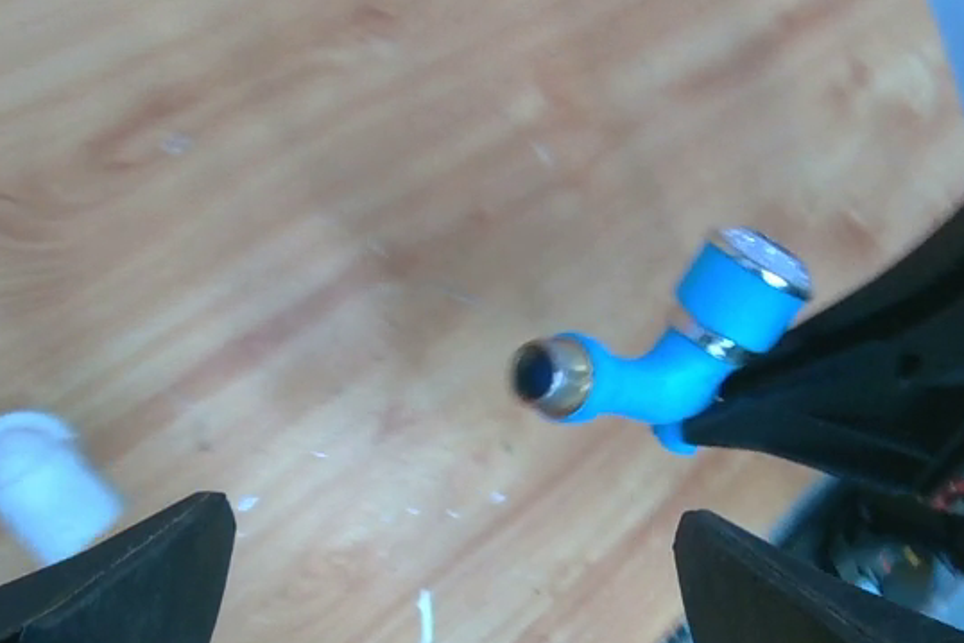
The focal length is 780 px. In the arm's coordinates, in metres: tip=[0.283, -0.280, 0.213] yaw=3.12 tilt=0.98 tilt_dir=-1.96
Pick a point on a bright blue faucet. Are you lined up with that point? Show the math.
Bright blue faucet: at (742, 291)
Spot straight below the gripper: (227, 462)
Gap right in the image ~ 0.120 m
Gap up in the image ~ 0.060 m
Image right, in the arm's axes = (cos(yaw), sin(yaw)) = (cos(3.12), sin(3.12)) = (-1.000, 0.022)
Image up, in the arm's axes = (-sin(yaw), cos(yaw)) = (-0.022, -1.000)
Move = gap right * image right + gap up * image up = 0.120 * (-1.000, 0.022) + 0.060 * (-0.022, -1.000) = (-0.121, -0.057) m
Goal = tip + move = (0.283, -0.280) + (-0.121, -0.057) = (0.162, -0.337) m
Length of the move = sqrt((-0.121)**2 + (-0.057)**2) = 0.134 m
Lined up (within 0.02 m)? 0.134 >= 0.02, so no
